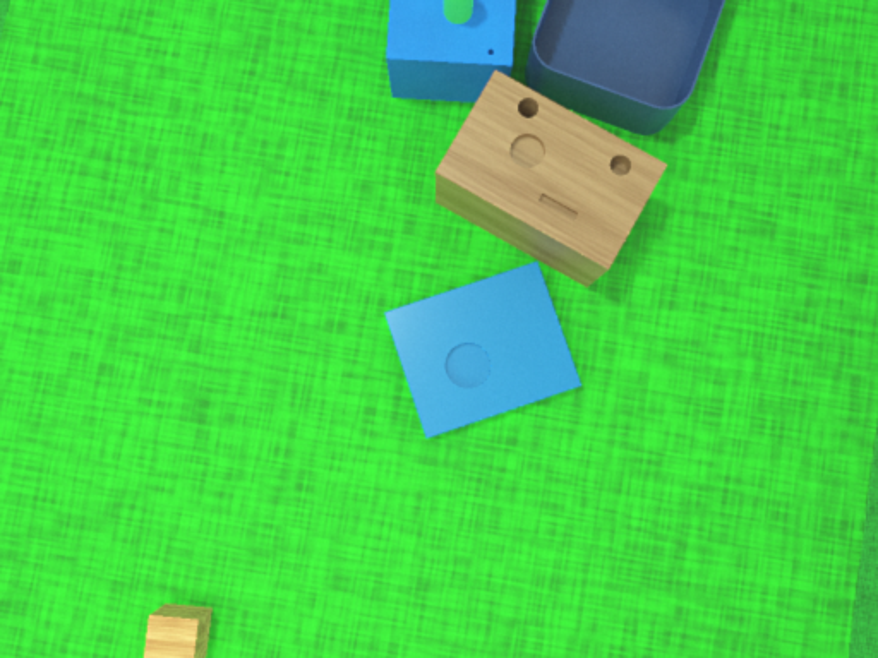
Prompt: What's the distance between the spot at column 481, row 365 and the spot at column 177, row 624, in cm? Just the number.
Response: 27.5

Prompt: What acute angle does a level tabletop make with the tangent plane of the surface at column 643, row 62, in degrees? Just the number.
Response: 0

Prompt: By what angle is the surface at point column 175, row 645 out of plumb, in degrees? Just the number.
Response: 90

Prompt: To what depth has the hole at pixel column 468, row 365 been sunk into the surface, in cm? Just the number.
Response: 0.5

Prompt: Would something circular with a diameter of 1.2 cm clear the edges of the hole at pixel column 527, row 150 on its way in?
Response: yes

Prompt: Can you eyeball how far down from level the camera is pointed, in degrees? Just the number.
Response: 84

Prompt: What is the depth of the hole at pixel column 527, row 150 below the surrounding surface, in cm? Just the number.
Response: 0.7

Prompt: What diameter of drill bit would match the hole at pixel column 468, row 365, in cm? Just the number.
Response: 3.3

